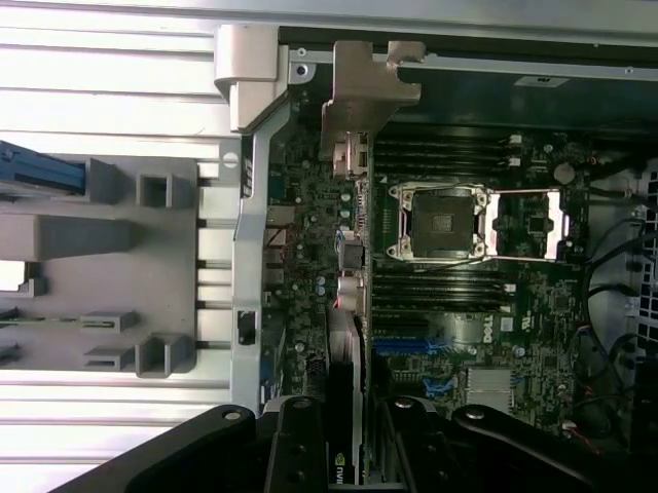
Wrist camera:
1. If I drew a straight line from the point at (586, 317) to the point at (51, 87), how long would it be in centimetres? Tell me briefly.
Roughly 55.7 cm.
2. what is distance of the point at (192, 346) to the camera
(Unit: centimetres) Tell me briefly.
About 39.5 cm from the camera.
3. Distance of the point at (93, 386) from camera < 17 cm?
No
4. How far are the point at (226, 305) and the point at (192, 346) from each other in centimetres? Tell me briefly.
Best guess: 5.2 cm.
